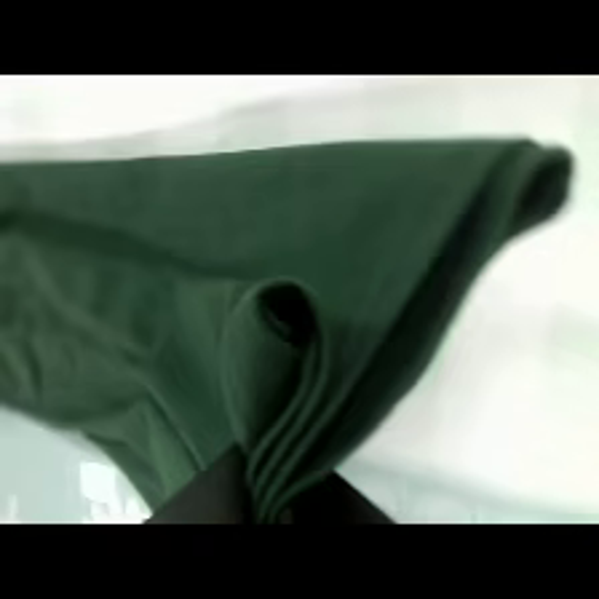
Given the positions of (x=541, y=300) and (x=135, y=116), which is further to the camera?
(x=135, y=116)

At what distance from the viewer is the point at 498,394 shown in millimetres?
256

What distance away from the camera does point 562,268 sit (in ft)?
0.754

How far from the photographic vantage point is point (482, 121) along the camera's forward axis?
0.234m

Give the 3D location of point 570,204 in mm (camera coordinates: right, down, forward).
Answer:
(113, -47, 224)

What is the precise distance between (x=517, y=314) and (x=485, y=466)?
0.235ft

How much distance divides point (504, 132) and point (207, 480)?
0.561 ft

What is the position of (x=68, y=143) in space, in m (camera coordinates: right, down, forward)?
(-0.112, -0.111, 0.360)

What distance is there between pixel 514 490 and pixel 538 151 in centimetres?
14.1

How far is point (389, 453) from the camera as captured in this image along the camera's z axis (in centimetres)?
29.3

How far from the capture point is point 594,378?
0.234 m

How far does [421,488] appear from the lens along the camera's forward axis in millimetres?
289

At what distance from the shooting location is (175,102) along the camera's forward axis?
0.313 meters

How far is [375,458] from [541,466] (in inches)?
2.92

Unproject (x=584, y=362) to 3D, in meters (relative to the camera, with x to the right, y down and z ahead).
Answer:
(0.124, 0.011, 0.235)

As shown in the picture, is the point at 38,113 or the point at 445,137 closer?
the point at 445,137

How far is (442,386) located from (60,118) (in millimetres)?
264

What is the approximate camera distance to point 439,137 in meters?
0.244

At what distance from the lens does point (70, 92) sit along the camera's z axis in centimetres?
35.1

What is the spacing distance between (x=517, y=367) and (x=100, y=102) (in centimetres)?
25.7
